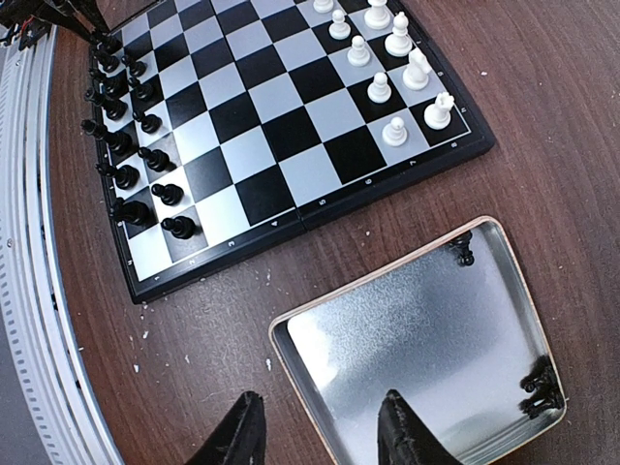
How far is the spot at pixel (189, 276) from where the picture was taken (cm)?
Depth: 21.2 cm.

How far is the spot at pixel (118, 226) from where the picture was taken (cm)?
Depth: 22.3 cm.

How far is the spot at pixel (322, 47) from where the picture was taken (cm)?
Depth: 21.8 cm.

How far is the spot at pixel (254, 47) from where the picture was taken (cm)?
Depth: 22.5 cm.

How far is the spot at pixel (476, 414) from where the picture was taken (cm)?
Depth: 19.1 cm.

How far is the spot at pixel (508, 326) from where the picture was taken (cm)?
Depth: 19.6 cm.

